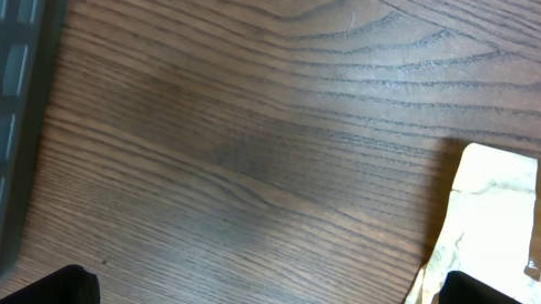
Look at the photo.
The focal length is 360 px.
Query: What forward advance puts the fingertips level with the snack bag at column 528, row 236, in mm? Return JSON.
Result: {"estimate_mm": 98}
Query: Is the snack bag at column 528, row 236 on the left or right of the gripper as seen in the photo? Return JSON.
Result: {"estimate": "right"}
